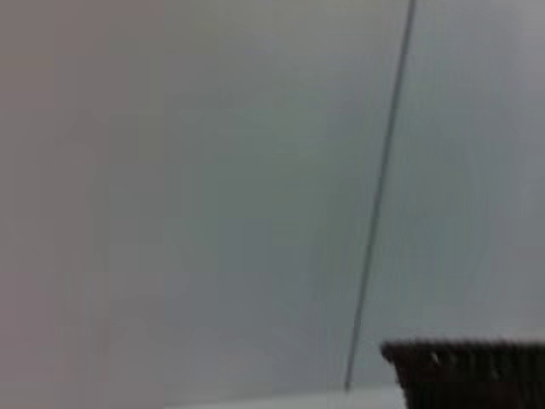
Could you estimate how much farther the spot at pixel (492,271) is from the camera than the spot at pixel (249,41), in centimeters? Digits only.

21.4

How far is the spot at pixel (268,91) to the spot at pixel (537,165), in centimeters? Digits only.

41.3

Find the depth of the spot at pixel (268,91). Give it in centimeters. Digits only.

51.8

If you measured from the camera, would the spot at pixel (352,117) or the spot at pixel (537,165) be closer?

spot at pixel (352,117)

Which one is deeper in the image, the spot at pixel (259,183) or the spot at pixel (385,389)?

spot at pixel (385,389)

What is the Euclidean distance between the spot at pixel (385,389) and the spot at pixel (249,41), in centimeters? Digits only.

46.7

